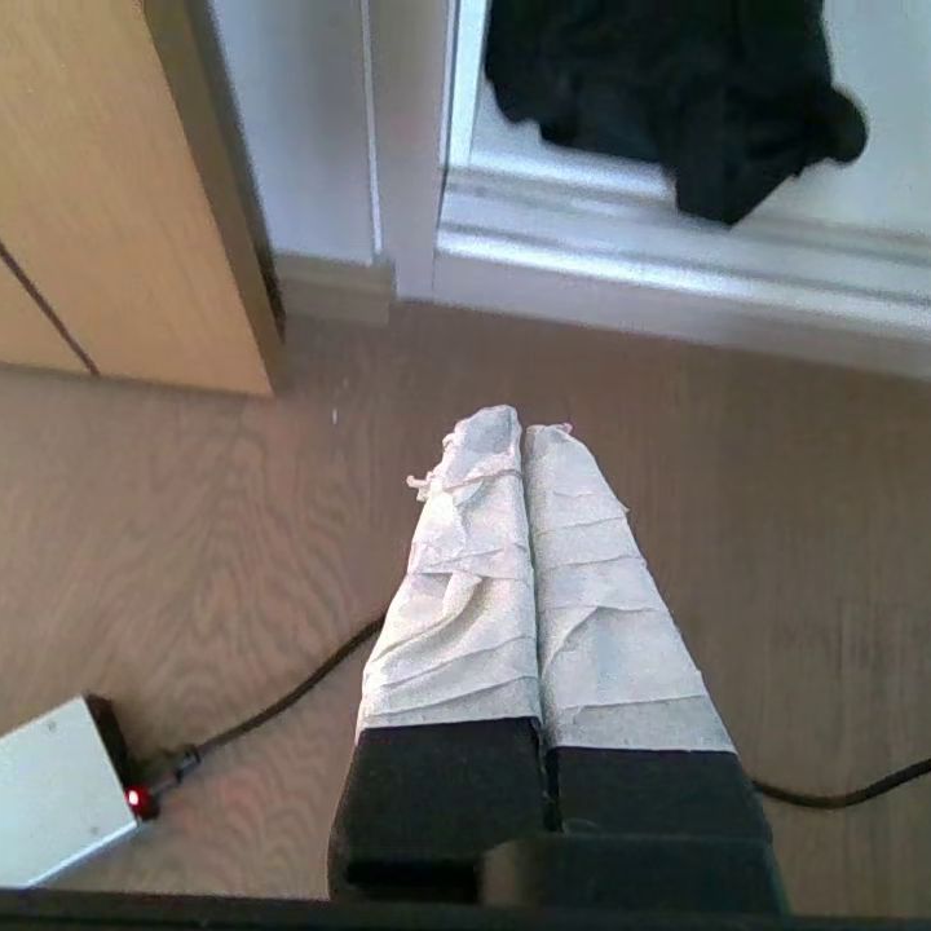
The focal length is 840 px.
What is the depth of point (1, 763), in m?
0.60
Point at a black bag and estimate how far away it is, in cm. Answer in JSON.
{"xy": [682, 85], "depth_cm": 67.4}
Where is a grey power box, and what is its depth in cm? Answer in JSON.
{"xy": [21, 810], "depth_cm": 58.4}
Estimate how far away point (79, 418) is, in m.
0.74
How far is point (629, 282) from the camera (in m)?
0.74
